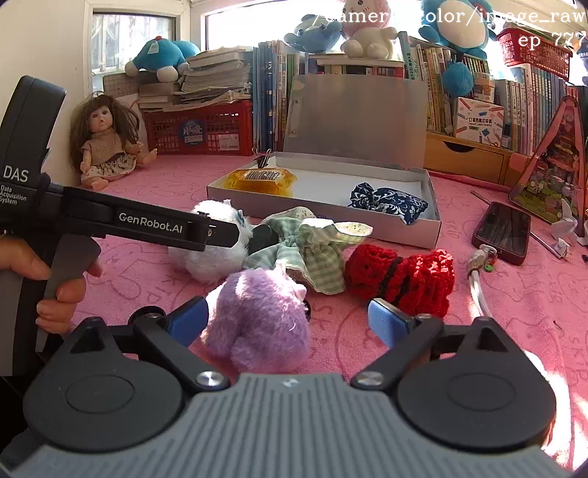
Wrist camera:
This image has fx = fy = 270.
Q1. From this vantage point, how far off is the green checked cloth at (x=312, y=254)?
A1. Approximately 21.9 cm

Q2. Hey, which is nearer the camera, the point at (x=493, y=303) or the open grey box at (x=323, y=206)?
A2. The point at (x=493, y=303)

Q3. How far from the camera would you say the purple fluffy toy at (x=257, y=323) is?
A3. Approximately 13.0 cm

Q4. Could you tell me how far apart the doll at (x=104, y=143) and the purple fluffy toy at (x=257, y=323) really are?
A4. Approximately 64.7 cm

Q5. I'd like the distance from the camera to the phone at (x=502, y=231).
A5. Approximately 29.0 cm

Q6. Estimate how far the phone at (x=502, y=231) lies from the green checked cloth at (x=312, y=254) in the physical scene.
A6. Approximately 27.8 cm

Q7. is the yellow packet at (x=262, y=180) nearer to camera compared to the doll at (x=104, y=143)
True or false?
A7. True

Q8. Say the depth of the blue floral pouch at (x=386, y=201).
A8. Approximately 30.9 cm

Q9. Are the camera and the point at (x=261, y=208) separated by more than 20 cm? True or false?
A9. True

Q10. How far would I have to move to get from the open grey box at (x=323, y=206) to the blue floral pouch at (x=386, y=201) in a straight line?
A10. Approximately 7.7 cm

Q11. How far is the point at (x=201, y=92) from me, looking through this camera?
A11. Approximately 59.5 cm

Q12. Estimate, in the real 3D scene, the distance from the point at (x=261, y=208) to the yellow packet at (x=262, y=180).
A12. Approximately 3.6 cm

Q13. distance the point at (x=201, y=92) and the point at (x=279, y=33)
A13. Approximately 37.2 cm

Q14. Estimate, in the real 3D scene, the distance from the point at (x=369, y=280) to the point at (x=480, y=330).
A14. Approximately 12.8 cm

